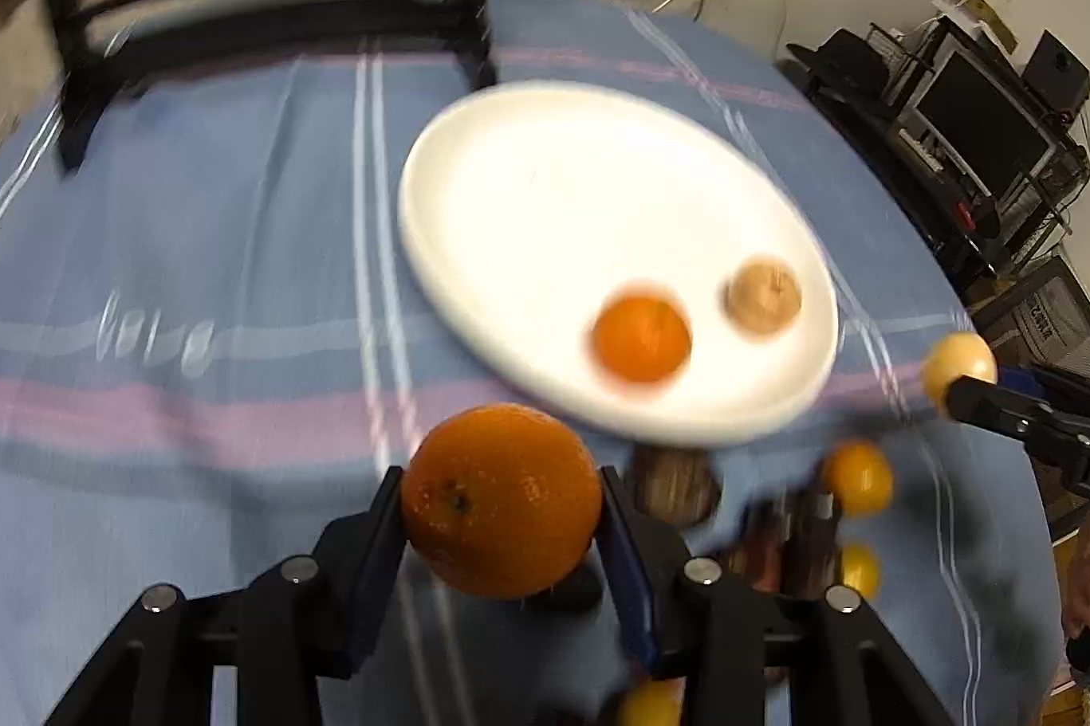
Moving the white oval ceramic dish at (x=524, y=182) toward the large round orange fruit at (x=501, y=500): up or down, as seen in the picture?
down

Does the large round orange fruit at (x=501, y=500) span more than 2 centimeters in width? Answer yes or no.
yes

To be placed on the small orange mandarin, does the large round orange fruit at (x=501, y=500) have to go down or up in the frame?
up

